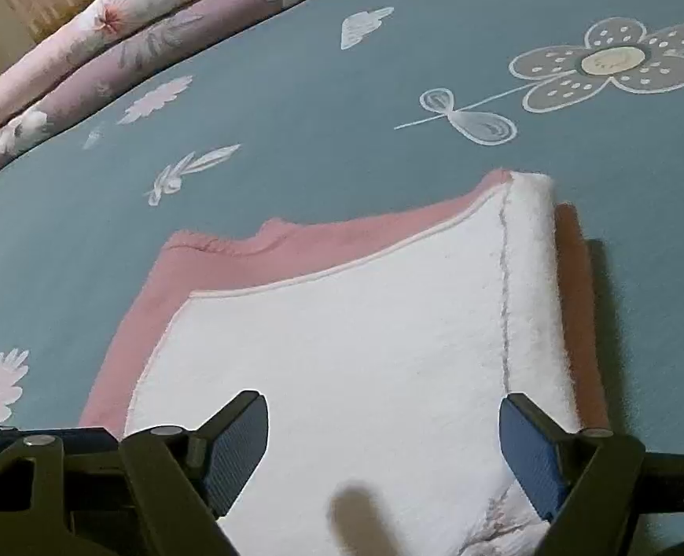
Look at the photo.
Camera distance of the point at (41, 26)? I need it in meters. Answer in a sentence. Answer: Its depth is about 2.481 m.
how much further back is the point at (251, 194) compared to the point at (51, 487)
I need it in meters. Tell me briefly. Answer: 0.390 m.
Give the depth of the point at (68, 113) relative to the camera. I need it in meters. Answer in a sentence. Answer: It's 1.163 m away.
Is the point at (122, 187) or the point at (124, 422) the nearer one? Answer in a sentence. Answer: The point at (124, 422) is closer to the camera.
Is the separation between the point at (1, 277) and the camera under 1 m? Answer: Yes.
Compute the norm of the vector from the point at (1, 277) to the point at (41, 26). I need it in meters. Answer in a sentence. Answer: It's about 2.475 m.
